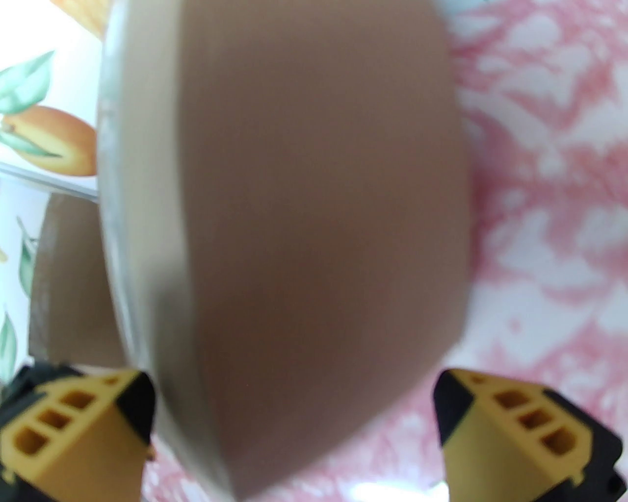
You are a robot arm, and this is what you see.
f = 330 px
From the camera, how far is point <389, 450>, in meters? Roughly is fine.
0.19 m

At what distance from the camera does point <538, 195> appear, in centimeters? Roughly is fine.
16 cm

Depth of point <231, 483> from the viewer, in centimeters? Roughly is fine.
9 cm

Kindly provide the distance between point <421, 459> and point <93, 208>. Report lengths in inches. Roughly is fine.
19 in

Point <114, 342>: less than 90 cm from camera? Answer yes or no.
Yes

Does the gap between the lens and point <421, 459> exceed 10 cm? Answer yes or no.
Yes

